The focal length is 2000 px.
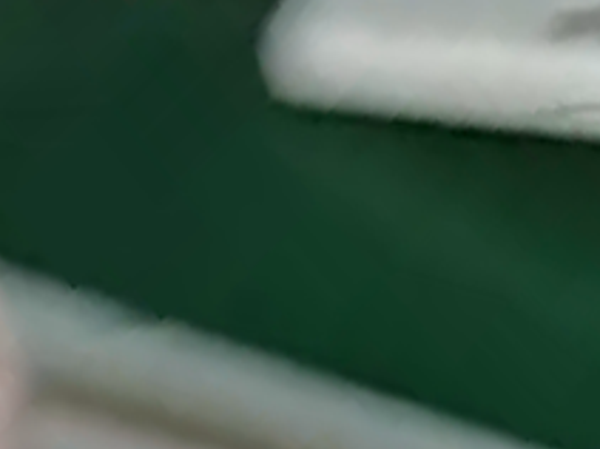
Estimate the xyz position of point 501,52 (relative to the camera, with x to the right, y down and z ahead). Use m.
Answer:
(0.048, -0.041, 0.471)

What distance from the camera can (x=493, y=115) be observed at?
0.473 m

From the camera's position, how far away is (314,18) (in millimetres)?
501

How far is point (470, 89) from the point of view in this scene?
478 millimetres

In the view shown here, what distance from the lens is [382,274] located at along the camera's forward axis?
0.591 metres

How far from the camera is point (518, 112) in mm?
469

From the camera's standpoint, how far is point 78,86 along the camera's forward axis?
61.5 cm

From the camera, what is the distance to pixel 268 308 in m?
0.612

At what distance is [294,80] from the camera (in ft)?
1.639

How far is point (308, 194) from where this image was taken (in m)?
0.585
